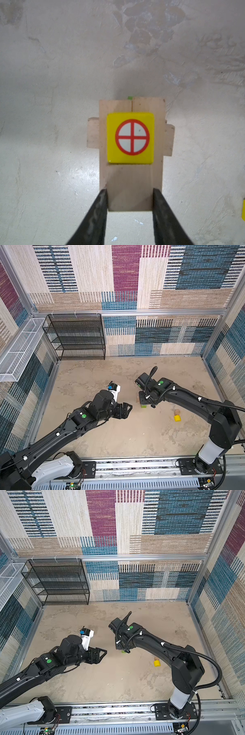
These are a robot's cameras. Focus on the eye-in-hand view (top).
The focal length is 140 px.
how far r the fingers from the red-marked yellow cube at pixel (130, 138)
Looks like 0.042 m.
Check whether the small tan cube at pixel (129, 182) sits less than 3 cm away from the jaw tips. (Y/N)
Y
